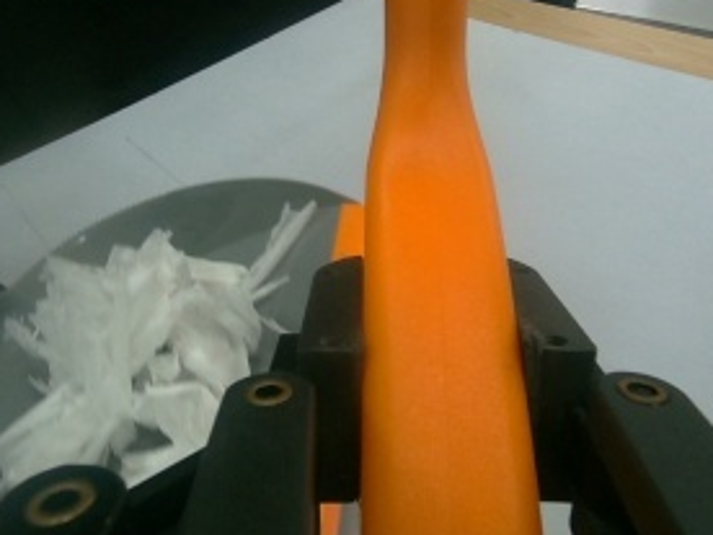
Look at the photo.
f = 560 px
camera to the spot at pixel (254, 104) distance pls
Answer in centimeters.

In camera coordinates, the spot at pixel (254, 104) has a depth of 44.8 centimeters.

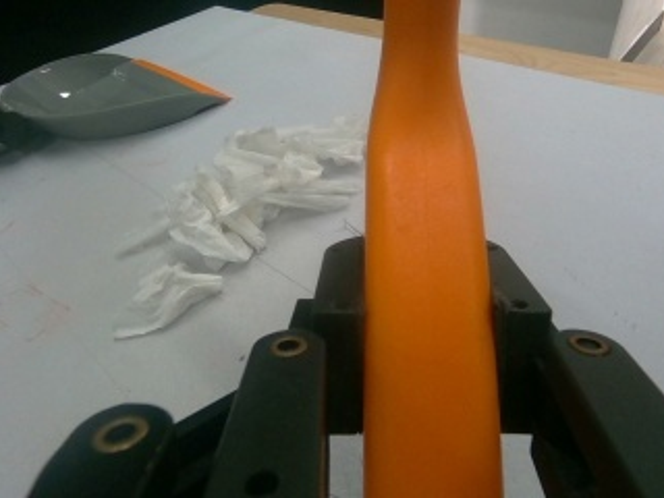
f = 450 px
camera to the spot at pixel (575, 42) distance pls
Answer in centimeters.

In camera coordinates, the spot at pixel (575, 42) has a depth of 148.9 centimeters.

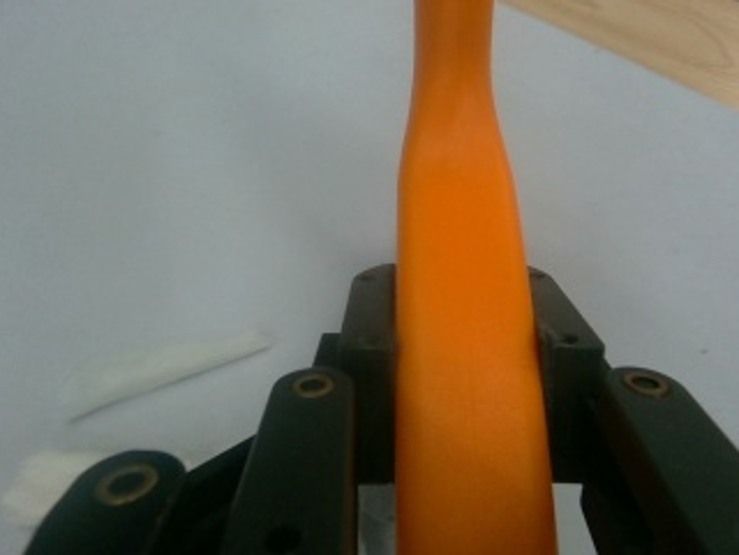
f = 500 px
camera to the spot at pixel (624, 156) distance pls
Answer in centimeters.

In camera coordinates, the spot at pixel (624, 156) has a depth of 17.6 centimeters.

